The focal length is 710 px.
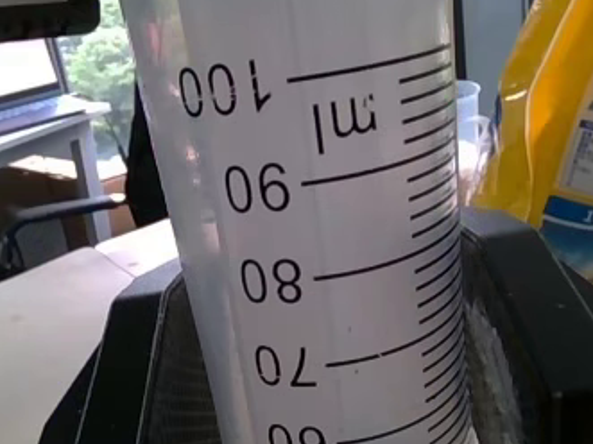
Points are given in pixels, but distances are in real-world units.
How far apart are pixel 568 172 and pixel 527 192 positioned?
0.022 metres

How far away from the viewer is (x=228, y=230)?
69 mm

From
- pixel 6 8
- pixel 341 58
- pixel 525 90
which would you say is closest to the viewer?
pixel 341 58

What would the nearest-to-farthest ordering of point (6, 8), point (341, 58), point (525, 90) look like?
point (341, 58) → point (6, 8) → point (525, 90)

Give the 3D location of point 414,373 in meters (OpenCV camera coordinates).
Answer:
(0.012, 0.016, 0.076)

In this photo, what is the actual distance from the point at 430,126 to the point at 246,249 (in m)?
0.021

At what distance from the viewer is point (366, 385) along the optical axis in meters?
0.074

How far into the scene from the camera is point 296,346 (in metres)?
0.071

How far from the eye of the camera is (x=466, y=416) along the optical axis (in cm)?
8.3

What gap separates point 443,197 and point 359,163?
1.2 centimetres

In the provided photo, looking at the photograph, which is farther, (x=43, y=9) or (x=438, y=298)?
(x=43, y=9)

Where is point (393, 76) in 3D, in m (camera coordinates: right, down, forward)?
(0.009, -0.013, 0.066)

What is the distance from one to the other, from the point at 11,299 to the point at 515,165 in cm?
33.4

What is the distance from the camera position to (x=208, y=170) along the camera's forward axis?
0.068m

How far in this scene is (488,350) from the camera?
74mm

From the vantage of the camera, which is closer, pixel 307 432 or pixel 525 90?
pixel 307 432

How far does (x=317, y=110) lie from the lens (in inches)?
2.53

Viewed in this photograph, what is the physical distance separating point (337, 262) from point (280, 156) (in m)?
0.012

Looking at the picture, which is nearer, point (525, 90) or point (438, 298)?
point (438, 298)

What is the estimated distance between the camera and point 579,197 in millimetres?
379

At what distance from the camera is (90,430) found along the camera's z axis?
6.2 centimetres

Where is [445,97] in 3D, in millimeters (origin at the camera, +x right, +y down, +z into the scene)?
(15, -12, 71)
